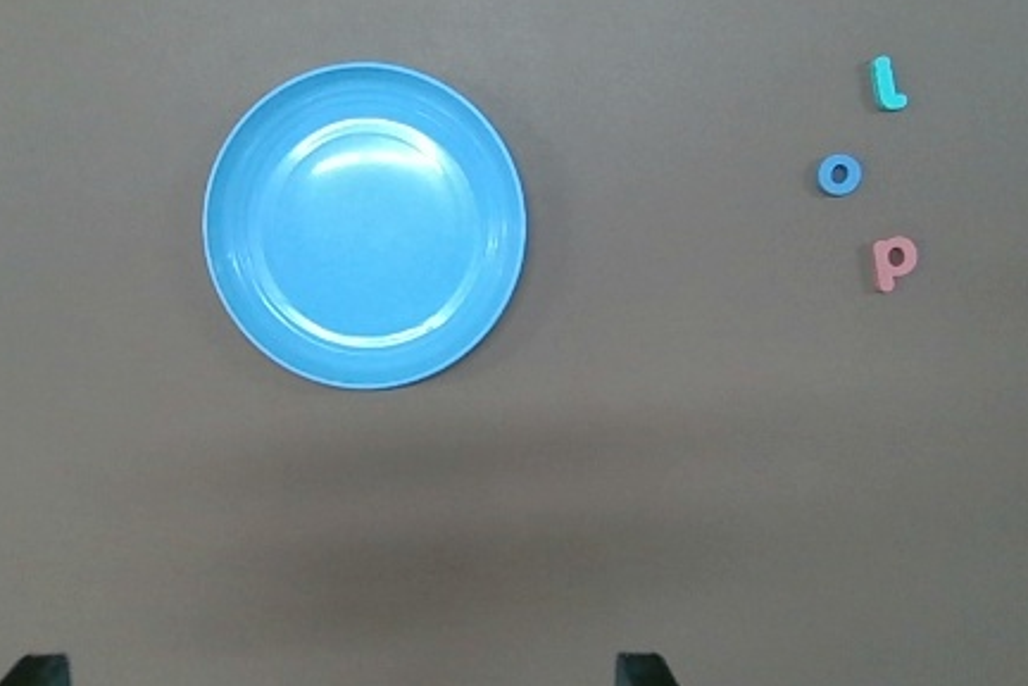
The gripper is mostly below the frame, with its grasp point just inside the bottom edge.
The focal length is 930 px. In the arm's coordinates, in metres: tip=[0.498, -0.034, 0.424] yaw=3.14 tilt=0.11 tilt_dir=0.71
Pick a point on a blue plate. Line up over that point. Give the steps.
Blue plate: pixel (367, 227)
Spot straight below the gripper: (444, 317)
Error right in the image ≈ -0.047 m
Error up in the image ≈ 0.056 m
Image right, in the arm's axes = (cos(yaw), sin(yaw)) = (cos(3.14), sin(3.14)) = (-1.000, 0.002)
Image up, in the arm's axes = (-sin(yaw), cos(yaw)) = (-0.002, -1.000)
Move = error right * image right + error up * image up = -0.047 * (-1.000, 0.002) + 0.056 * (-0.002, -1.000) = (0.047, -0.056) m
New position = tip + move = (0.498, -0.034) + (0.047, -0.056) = (0.545, -0.090) m
Distance to move = sqrt(0.047^2 + (-0.056)^2) = 0.073 m
Lined up already (within 0.02 m)? 0.073 >= 0.02, so no
